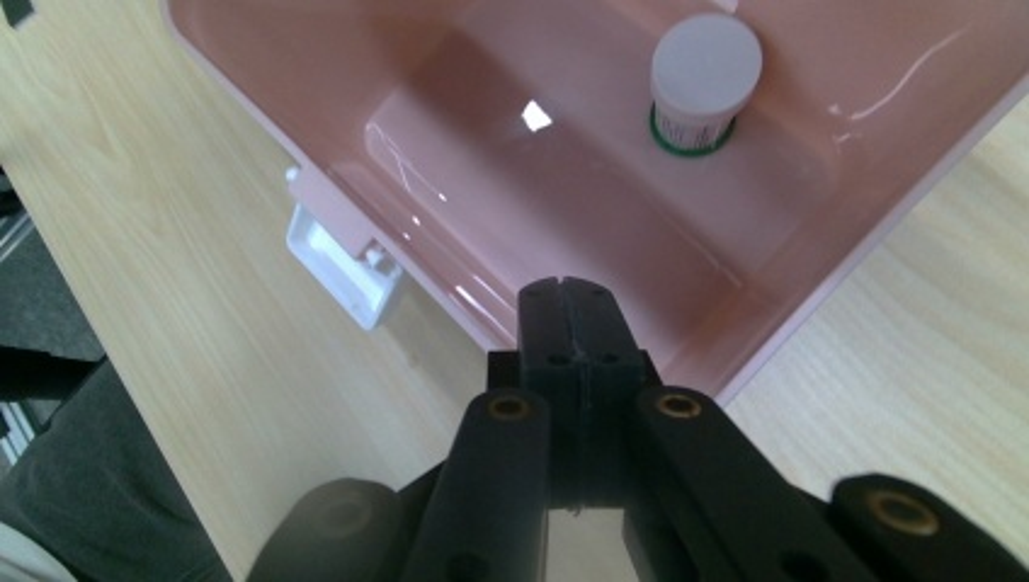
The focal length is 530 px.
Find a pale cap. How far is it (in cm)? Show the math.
Location: (705, 59)
Edge pixels: (654, 70), (760, 70)
Span in pixels = 760 - 654 = 106 px
Real span ~ 3.9 cm
Depth = focal length * real span / span in pixels = 530 * 3.9 / 106 = 19.5 cm
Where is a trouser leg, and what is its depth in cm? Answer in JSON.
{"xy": [74, 498], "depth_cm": 38.0}
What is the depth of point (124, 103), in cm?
33.5
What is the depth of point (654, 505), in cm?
7.2
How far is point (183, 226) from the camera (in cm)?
31.3
